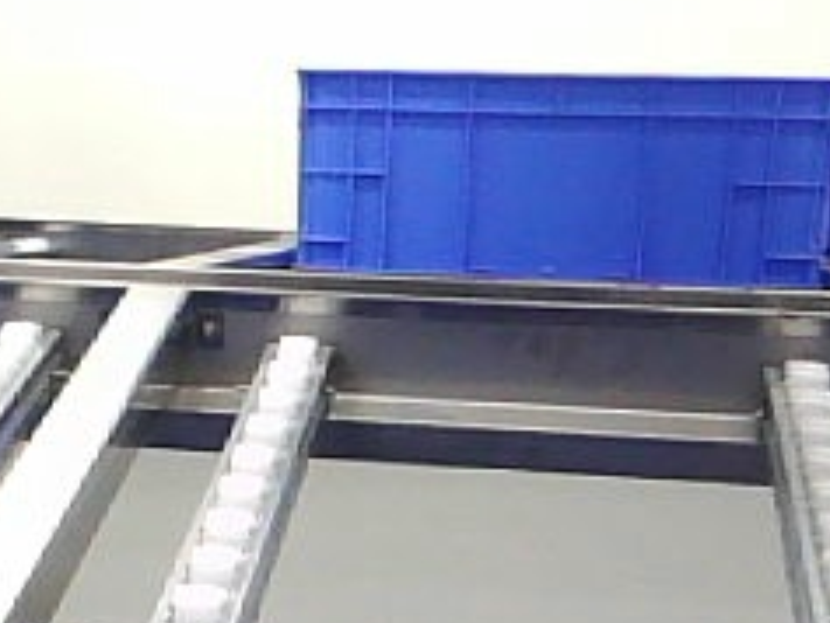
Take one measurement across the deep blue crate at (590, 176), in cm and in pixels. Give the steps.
Physical size ≈ 42.6 cm
Opposite edges: (304, 173), (829, 184)
Apparent size = √((829 − 304)² + (184 − 173)²) = 525 px
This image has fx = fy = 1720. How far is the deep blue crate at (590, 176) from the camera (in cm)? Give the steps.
Depth = focal length × physical size / apparent size = 1720 × 42.6 / 525 = 139.6 cm
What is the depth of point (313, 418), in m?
1.024
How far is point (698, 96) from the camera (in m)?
1.393
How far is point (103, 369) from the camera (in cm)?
98.1
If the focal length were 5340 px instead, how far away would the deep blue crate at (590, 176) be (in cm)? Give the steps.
Depth = focal length × physical size / apparent size = 5340 × 42.6 / 525 = 433.3 cm
